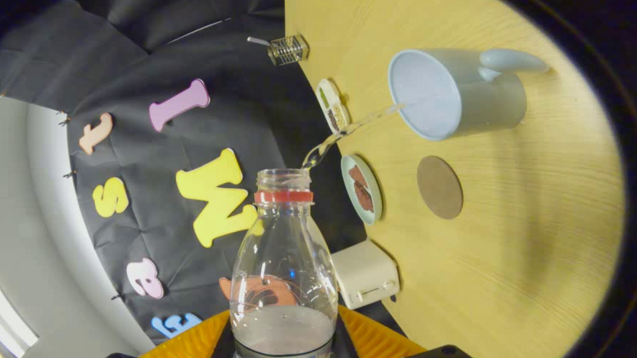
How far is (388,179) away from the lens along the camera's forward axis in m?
0.497

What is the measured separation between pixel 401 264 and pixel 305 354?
0.565 metres

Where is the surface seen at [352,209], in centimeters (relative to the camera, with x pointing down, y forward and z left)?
(11.9, 80.6, -12.0)

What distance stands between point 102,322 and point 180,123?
6.435 feet

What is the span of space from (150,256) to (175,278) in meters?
0.177

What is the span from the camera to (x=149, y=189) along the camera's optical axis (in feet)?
2.723

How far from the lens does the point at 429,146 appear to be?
1.016 ft

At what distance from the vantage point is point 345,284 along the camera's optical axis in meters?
0.527

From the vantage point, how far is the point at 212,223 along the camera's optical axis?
2.711 ft

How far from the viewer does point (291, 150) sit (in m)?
0.810

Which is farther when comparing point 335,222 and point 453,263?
point 335,222

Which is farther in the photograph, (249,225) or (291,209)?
(249,225)

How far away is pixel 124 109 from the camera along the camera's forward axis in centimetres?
81.3

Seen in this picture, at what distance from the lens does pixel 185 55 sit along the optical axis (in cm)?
80.8

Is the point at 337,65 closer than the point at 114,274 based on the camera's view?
Yes

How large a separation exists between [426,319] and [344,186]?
0.542 metres

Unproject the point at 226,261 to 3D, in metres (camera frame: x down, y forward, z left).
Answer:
(0.373, 0.832, 0.362)

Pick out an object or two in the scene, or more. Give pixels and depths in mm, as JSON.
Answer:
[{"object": "bottle", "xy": [283, 287], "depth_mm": 93}]
